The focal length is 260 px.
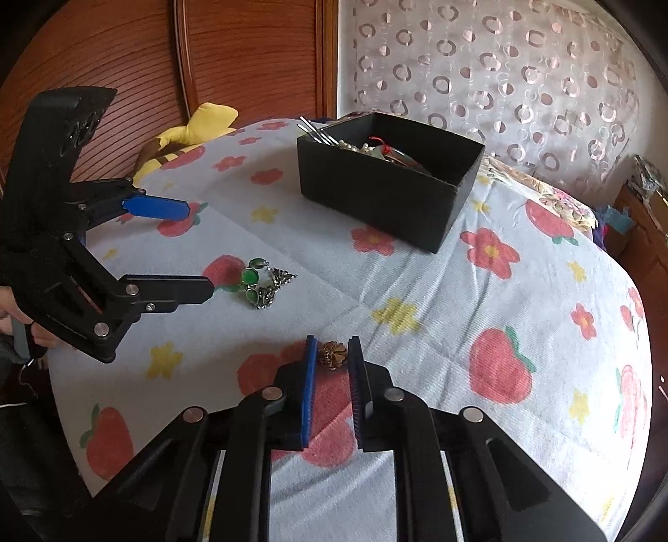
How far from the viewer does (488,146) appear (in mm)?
1477

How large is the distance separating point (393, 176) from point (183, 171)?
0.924 feet

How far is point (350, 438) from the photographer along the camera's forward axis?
101 mm

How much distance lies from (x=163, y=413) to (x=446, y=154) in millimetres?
306

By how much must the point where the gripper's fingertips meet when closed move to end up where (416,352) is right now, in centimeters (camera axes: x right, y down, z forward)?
(4.3, 0.2, -0.1)

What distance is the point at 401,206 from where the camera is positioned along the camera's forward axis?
163 millimetres

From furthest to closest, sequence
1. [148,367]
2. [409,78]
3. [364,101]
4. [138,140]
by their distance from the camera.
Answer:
1. [364,101]
2. [409,78]
3. [138,140]
4. [148,367]

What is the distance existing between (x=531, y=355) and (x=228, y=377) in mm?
178

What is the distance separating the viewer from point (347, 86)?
176.0cm

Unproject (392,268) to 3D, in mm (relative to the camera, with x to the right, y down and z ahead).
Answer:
(39, -9, 166)

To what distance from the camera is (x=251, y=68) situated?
69.4 cm

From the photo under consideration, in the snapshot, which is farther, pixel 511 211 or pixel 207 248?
pixel 511 211

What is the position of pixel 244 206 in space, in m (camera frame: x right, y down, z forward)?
(-0.078, -0.067, 0.214)

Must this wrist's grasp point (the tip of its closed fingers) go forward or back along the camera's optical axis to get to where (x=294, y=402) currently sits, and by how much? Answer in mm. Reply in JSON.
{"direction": "back", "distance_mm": 53}

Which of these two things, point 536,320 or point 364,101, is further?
point 364,101

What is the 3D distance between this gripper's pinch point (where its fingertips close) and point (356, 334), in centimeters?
1.6

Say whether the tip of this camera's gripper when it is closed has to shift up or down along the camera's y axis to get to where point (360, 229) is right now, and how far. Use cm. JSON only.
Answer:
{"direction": "up", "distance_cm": 7.5}

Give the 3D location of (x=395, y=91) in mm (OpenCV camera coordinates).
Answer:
(497, -1514, 1590)

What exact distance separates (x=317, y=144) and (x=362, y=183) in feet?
0.15

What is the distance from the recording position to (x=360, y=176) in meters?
0.17

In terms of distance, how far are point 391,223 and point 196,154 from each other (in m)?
0.32

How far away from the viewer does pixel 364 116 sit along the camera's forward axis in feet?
0.74

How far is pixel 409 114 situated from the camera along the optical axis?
167.3 cm

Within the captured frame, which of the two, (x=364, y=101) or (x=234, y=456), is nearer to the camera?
(x=234, y=456)

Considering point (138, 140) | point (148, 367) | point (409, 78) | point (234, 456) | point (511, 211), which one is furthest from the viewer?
point (409, 78)

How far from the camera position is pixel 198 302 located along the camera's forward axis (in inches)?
5.24

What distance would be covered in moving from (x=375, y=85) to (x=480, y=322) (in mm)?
2226
